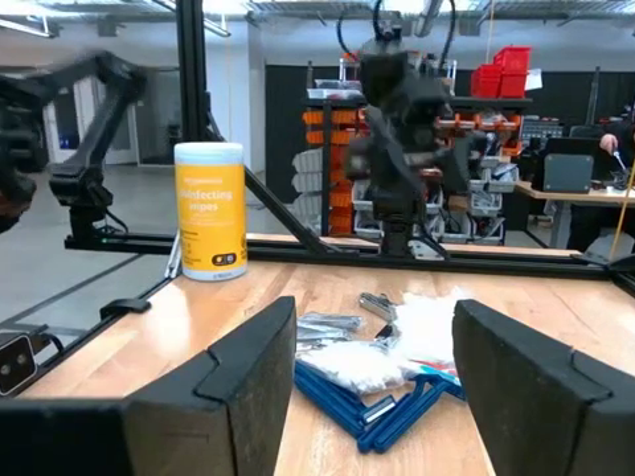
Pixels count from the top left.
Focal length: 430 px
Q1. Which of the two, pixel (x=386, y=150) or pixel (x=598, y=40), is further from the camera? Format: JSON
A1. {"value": "pixel (x=598, y=40)"}

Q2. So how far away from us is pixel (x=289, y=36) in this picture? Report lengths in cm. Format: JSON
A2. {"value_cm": 532.0}

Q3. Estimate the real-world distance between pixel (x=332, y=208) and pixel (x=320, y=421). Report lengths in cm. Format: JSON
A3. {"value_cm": 254.3}

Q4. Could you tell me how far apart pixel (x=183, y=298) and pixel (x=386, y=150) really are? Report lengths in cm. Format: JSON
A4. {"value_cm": 36.3}

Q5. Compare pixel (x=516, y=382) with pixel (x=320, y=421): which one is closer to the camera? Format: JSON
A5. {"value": "pixel (x=516, y=382)"}

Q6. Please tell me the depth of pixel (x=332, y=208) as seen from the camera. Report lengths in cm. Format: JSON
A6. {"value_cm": 289.2}

